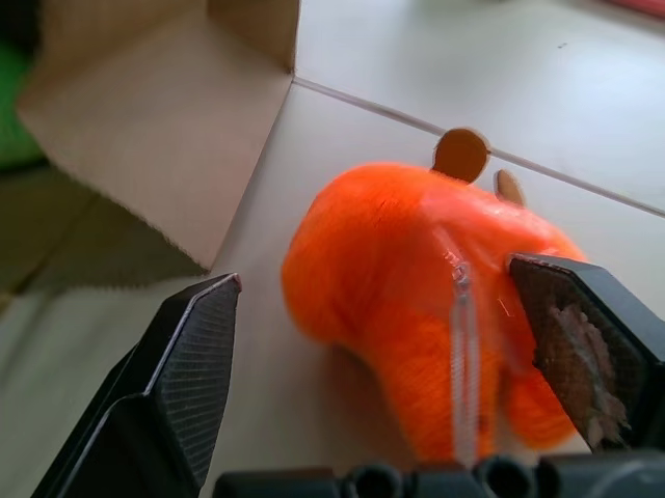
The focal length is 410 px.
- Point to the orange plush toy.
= (416, 292)
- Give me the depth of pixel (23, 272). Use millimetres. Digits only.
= 137
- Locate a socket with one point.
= Not visible.
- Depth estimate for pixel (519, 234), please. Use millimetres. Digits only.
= 107
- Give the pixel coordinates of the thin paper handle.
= Not visible.
